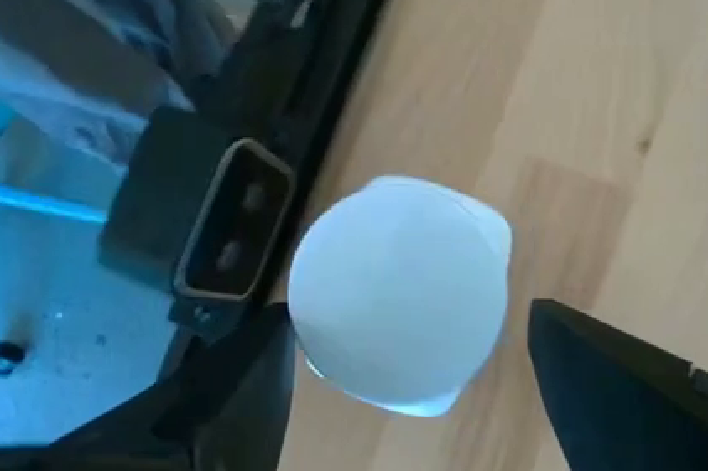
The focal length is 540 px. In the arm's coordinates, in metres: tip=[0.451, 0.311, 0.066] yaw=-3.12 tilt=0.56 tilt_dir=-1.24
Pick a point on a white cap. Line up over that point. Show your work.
White cap: at (400, 290)
Spot straight below the gripper: (421, 324)
Gap right in the image ≈ -0.003 m
Gap up in the image ≈ 0.006 m
Image right, in the arm's axes = (cos(yaw), sin(yaw)) = (cos(-3.12), sin(-3.12)) = (-1.000, -0.022)
Image up, in the arm's axes = (-sin(yaw), cos(yaw)) = (0.022, -1.000)
Move = gap right · image right + gap up · image up = -0.003 · (-1.000, -0.022) + 0.006 · (0.022, -1.000) = (0.003, -0.006) m
Goal = tip + move = (0.451, 0.311) + (0.003, -0.006) = (0.454, 0.305) m
Distance to move = √(0.003² + (-0.006)²) = 0.007 m
Lined up already (within 0.02 m)? 0.007 < 0.02, so yes
